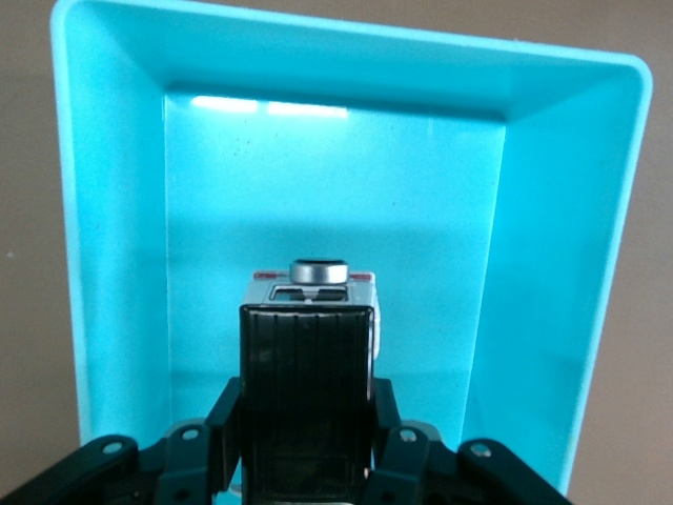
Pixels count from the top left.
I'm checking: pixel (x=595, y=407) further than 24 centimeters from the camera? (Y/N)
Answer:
Y
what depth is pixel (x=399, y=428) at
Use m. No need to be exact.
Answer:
approximately 0.12 meters
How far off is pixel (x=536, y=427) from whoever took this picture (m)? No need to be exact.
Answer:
approximately 0.23 meters
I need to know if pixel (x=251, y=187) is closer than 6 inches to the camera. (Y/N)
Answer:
N
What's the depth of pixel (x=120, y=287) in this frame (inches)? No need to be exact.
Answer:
approximately 8 inches
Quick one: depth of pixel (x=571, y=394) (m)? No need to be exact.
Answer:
approximately 0.21 meters
